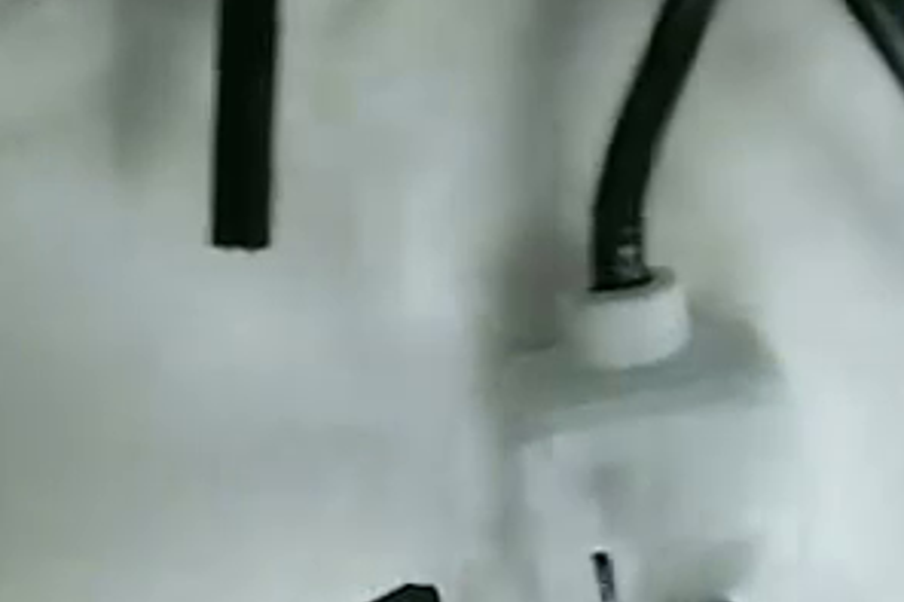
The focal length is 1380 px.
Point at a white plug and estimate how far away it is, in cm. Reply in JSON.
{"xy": [648, 423], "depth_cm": 13.4}
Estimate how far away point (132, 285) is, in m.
0.150
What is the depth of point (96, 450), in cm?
15.8
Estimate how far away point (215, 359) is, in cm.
15.3
